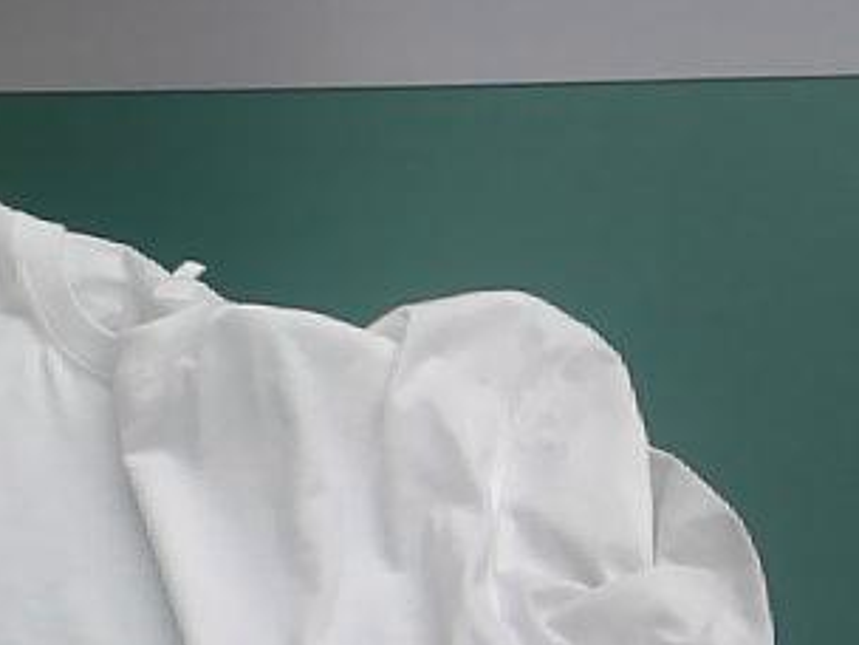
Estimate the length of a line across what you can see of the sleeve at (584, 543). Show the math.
Actual span ≈ 10.3 cm
Edges: (494, 547), (751, 538)
Span in pixels = √((751 - 494)² + (547 - 538)²) = 257 px
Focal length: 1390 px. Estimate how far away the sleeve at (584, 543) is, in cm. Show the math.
Distance from the camera = focal length × actual span / span in pixels = 1390 × 10.3 / 257 = 55.7 cm
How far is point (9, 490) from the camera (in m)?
0.604
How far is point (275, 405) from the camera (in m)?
0.598
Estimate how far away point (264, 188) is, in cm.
72.5
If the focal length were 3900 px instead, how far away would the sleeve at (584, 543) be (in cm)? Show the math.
Distance from the camera = focal length × actual span / span in pixels = 3900 × 10.3 / 257 = 156.3 cm
